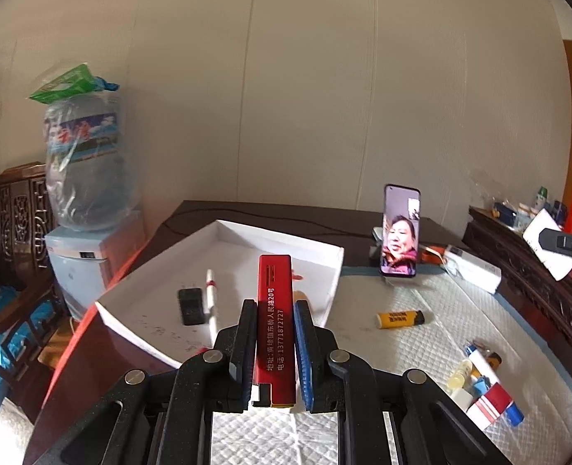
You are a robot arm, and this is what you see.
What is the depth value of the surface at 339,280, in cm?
40.8 cm

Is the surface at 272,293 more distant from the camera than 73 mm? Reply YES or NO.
YES

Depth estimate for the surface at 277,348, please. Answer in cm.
10.1 cm

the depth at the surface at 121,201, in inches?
23.9 in

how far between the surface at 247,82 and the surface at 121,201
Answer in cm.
49.8 cm

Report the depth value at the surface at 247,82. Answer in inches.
25.7 in

